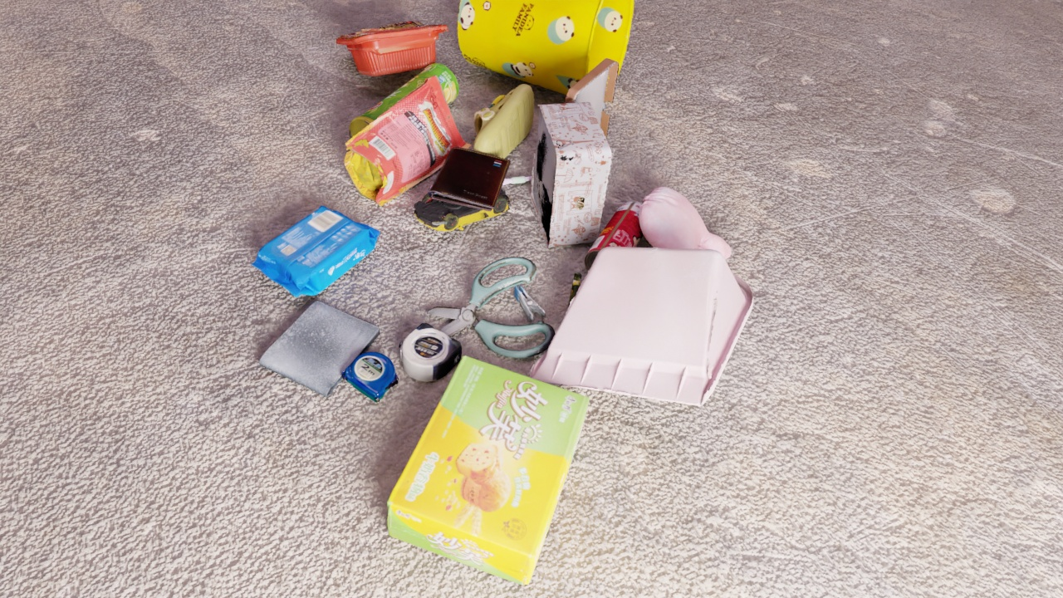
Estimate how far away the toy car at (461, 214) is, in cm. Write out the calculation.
Endpoints: (414, 213), (509, 208)
Real span: about 13.9 cm
Apparent span = sqrt((509 - 414)^2 + (213 - 208)^2) = 95 px
Focal length: about 760 px
Distance from the camera = focal length * real span / apparent span = 760 * 13.9 / 95 = 111.2 cm
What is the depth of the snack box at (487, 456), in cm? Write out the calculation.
Endpoints: (518, 373), (453, 560)
Real span: about 21.3 cm
Apparent span = sqrt((518 - 453)^2 + (560 - 373)^2) = 198 px
Distance from the camera = focal length * real span / apparent span = 760 * 21.3 / 198 = 81.8 cm
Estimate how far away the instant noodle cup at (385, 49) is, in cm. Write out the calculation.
Endpoints: (338, 44), (446, 25)
Real span: about 19.0 cm
Apparent span = sqrt((446 - 338)^2 + (44 - 25)^2) = 110 px
Distance from the camera = focal length * real span / apparent span = 760 * 19.0 / 110 = 131.3 cm
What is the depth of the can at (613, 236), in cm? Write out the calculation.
Endpoints: (637, 202), (587, 270)
Real span: about 12.2 cm
Apparent span = sqrt((637 - 587)^2 + (270 - 202)^2) = 84 px
Distance from the camera = focal length * real span / apparent span = 760 * 12.2 / 84 = 110.4 cm
